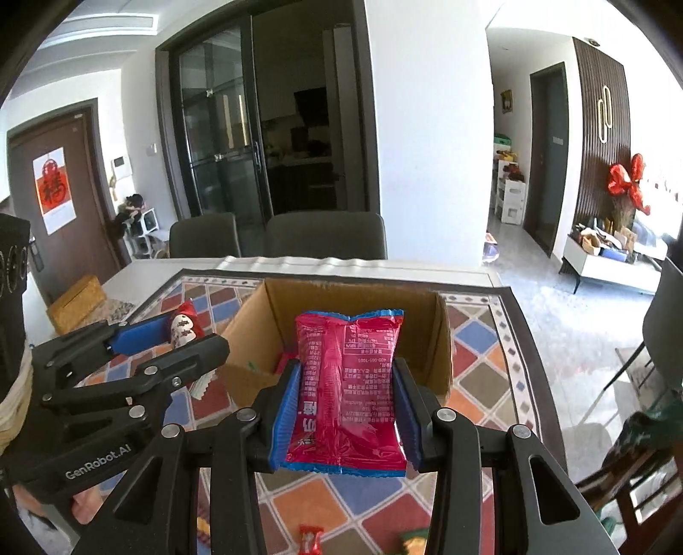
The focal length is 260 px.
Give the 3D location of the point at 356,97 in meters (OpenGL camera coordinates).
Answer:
(0.061, 1.062, -1.133)

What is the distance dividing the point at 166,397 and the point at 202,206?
2.101 metres

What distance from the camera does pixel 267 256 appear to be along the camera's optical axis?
78.7 cm

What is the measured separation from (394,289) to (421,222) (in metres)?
1.171

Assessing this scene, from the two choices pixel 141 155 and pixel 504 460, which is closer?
pixel 504 460

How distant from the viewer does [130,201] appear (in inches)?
61.82

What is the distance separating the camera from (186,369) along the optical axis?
0.103 m

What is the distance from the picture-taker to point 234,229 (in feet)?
2.940

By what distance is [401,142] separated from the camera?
112.9cm

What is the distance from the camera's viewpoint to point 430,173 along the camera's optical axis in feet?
3.891

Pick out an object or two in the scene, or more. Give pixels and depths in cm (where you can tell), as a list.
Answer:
- colourful diamond-pattern cloth [478,342]: 41.7 cm
- small red candy [310,540]
- green packet [414,542]

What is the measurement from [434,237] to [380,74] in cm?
92.9

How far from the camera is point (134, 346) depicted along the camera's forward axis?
0.413 feet

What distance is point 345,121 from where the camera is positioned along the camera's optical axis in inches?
50.46

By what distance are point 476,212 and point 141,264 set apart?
5.419 ft

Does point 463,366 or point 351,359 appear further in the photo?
point 463,366

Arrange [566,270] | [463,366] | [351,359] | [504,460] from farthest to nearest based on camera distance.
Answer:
[566,270], [463,366], [351,359], [504,460]

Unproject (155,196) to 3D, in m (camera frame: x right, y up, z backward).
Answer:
(-1.542, 0.799, -1.628)
